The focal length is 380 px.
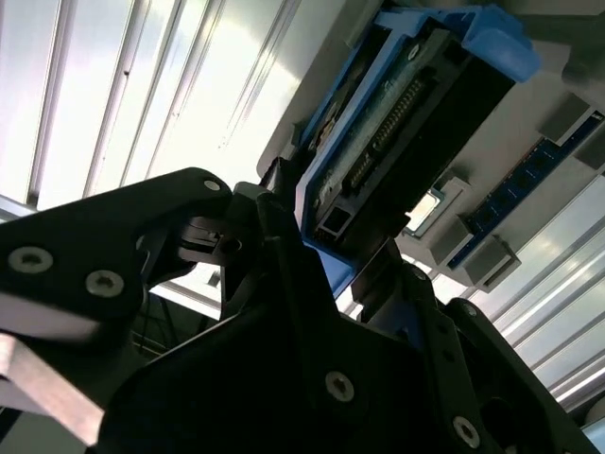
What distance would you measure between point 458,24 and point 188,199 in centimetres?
8.4

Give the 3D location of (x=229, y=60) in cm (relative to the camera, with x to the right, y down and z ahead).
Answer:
(-4.6, -10.6, 24.0)

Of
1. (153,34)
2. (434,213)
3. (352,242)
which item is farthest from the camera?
(434,213)

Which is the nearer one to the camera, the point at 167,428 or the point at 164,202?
the point at 167,428

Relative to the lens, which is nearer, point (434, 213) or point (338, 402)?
point (338, 402)

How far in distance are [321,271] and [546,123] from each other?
22.8 centimetres

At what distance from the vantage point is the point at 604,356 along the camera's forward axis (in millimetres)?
362

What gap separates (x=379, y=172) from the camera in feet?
0.357

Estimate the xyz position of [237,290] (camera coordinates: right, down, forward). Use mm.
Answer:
(-17, 17, 100)

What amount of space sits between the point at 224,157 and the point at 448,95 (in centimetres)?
20.2

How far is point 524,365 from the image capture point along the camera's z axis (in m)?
0.098

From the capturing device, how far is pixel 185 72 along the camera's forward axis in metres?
0.245

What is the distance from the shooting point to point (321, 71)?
0.765 ft

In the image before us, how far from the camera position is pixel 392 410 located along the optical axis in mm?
70

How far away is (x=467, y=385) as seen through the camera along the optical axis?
7.8cm

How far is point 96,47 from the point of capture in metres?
0.240

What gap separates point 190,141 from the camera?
26.9cm

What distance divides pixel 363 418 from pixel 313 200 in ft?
0.262

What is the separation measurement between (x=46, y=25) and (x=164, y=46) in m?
0.074

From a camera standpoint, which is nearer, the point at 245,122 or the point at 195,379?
the point at 195,379

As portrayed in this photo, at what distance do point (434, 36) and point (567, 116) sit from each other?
7.15 inches

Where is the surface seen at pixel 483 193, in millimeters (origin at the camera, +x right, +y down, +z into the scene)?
(133, -23, 271)

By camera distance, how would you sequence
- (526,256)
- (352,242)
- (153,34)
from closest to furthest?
(352,242)
(153,34)
(526,256)
